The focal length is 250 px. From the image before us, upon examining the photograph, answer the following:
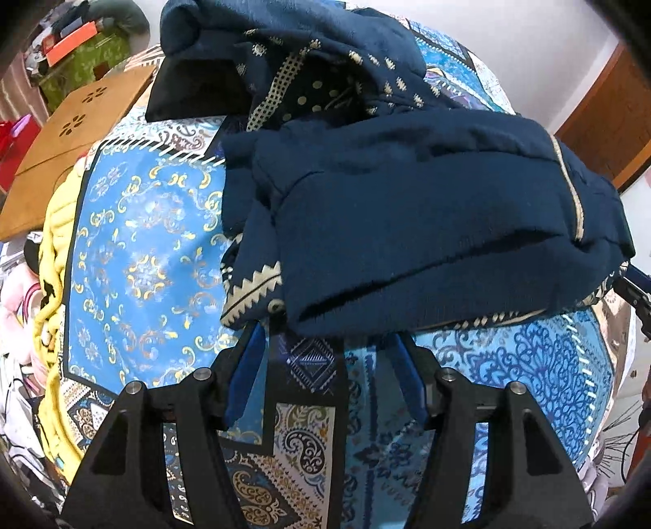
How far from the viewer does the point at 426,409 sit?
0.062 metres

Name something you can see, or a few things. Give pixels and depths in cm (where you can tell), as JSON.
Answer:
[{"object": "navy garment", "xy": [427, 228]}, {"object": "patterned blue bedspread", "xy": [147, 265], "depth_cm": 13.6}, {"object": "brown board", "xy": [77, 134]}]

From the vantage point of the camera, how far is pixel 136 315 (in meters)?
0.128

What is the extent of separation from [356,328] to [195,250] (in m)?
0.120

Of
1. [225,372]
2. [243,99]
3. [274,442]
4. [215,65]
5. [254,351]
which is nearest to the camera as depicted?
[225,372]

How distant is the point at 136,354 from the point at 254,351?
10.4 cm

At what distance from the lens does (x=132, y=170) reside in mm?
143

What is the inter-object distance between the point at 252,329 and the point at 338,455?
8.3 cm

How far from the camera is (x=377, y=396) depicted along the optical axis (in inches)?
4.50

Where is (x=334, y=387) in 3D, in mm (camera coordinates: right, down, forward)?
(5, 68, 126)

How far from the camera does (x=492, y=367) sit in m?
0.105

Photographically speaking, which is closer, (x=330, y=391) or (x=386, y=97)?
(x=330, y=391)

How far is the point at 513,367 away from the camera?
10.2cm

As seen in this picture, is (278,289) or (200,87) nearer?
(278,289)

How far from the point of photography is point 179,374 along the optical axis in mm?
131

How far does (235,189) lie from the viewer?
0.162 metres

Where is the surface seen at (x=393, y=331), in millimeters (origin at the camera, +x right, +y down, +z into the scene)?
(28, 29, 100)

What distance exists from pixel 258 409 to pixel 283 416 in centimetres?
1.8
